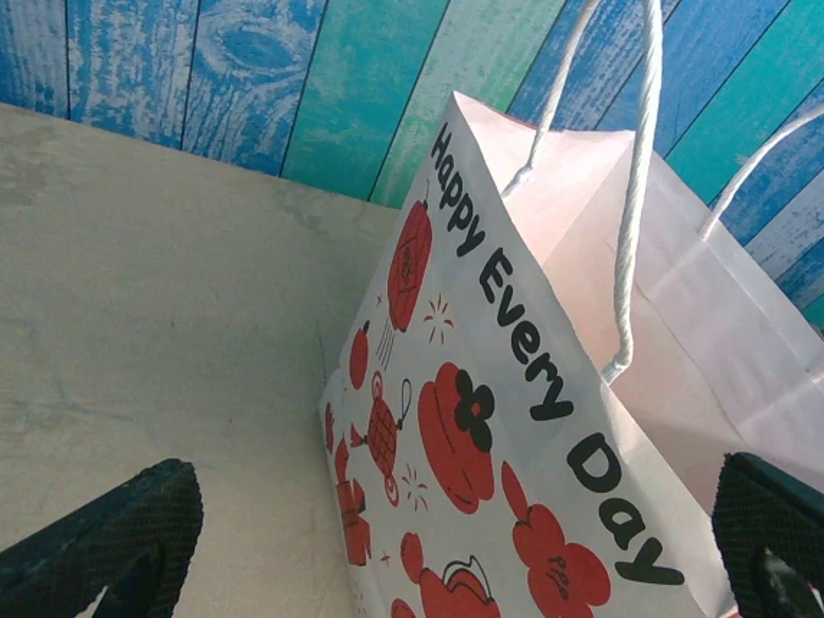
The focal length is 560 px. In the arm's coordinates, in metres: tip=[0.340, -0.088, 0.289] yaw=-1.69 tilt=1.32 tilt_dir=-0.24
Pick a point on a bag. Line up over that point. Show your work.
Bag: at (510, 506)
Spot straight below the gripper: below the image
Offset right in the image ≈ 0.054 m
Offset up in the image ≈ 0.042 m
Image right, in the arm's axes = (cos(yaw), sin(yaw)) = (cos(-1.69), sin(-1.69)) = (-0.119, -0.993)
Image up, in the arm's axes = (-sin(yaw), cos(yaw)) = (0.993, -0.119)
Move = offset right × image right + offset up × image up = 0.054 × (-0.119, -0.993) + 0.042 × (0.993, -0.119) = (0.035, -0.059) m
New position = tip + move = (0.340, -0.088) + (0.035, -0.059) = (0.375, -0.147) m
Distance to move = √(0.035² + (-0.059)²) = 0.069 m
Already lined up (within 0.02 m)? 0.069 ≥ 0.02, so no
